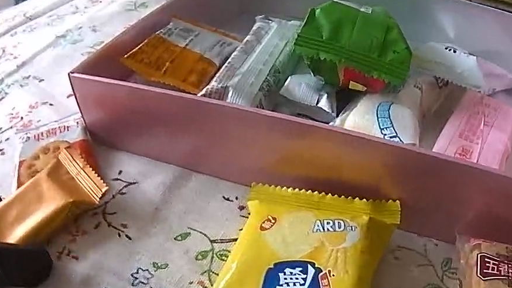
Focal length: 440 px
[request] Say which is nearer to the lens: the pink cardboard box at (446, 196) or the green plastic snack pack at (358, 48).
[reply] the pink cardboard box
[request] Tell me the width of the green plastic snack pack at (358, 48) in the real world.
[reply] 6 cm
